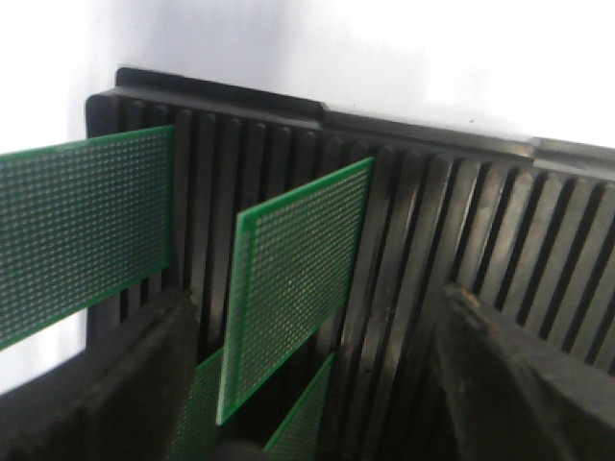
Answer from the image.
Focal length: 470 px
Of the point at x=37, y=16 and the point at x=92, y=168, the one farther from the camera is the point at x=37, y=16.
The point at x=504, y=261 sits 174 mm from the camera.
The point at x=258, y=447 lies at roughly 216 mm from the camera.
